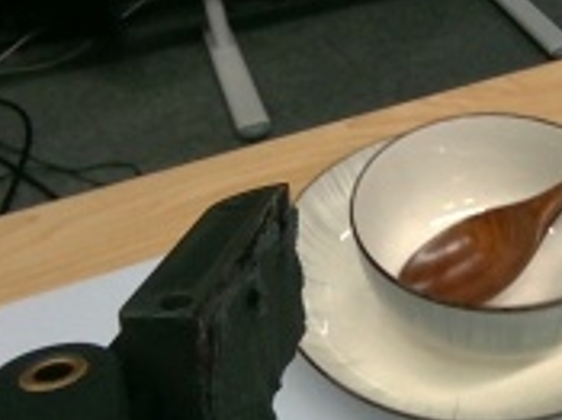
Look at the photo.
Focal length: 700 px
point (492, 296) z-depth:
27.5 centimetres
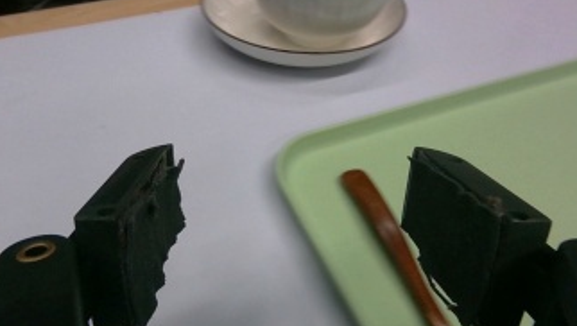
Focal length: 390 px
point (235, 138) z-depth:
26.8 centimetres
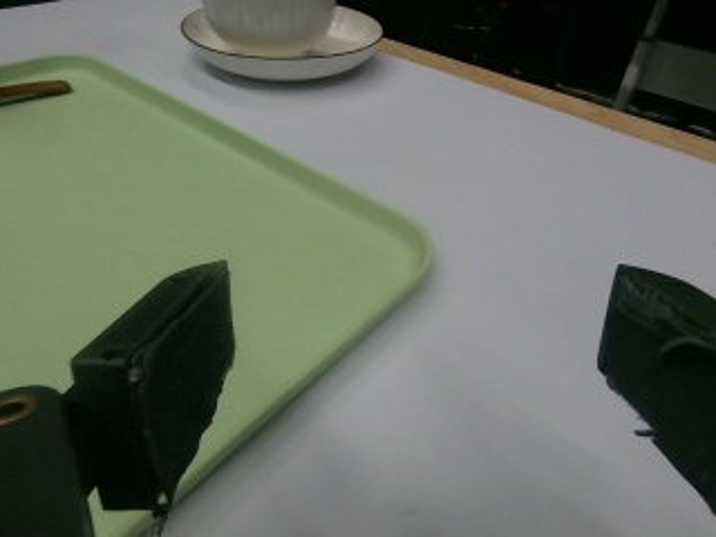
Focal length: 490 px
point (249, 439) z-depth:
17.6 centimetres
